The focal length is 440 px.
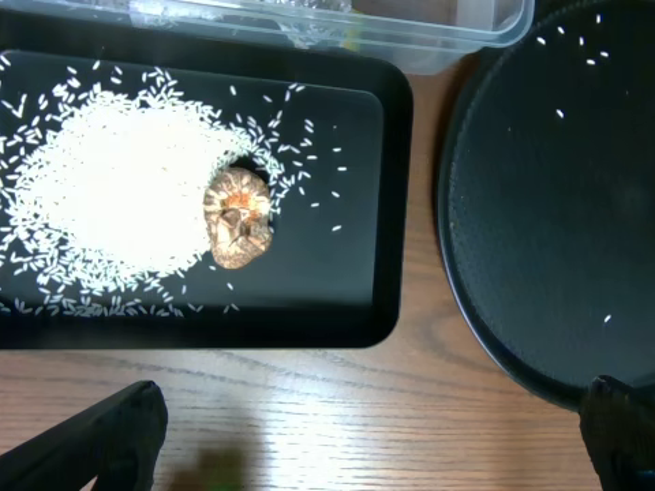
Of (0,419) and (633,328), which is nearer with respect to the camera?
(0,419)

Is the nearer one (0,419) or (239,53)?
(239,53)

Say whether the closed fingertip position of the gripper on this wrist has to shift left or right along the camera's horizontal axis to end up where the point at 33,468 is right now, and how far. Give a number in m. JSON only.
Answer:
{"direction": "left", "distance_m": 0.049}

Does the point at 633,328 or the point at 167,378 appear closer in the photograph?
the point at 167,378

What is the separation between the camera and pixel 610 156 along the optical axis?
0.339m

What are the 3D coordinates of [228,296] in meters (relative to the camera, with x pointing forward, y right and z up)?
(0.318, -0.068, -0.036)

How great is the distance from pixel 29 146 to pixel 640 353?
490 millimetres

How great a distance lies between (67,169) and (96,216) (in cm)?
3.3

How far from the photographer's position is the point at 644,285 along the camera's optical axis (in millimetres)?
354

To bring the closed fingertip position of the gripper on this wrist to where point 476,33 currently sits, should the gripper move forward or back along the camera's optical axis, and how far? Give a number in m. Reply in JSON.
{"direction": "forward", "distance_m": 0.127}

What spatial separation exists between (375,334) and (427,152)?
0.140m

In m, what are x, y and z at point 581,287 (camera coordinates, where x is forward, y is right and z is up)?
(0.348, 0.212, -0.035)

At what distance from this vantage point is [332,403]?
33.5cm

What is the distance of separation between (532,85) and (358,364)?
0.831 feet

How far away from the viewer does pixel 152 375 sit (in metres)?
0.319

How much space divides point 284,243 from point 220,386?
0.112 metres

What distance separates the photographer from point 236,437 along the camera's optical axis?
1.078 ft

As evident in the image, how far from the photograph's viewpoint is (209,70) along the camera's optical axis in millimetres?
300

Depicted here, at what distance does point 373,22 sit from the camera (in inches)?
8.67

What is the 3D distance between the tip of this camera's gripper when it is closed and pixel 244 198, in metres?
0.218

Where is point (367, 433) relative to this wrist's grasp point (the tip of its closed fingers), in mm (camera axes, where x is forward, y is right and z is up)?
(245, 22, -111)

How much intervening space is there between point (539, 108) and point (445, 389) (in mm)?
233

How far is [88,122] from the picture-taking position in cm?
29.7

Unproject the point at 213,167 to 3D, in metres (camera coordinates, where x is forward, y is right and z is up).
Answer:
(0.307, -0.075, 0.053)

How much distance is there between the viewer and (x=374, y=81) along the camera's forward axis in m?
0.300

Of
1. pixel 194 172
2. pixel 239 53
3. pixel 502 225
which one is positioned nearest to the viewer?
pixel 239 53

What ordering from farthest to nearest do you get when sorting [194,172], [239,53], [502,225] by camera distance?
[502,225]
[194,172]
[239,53]
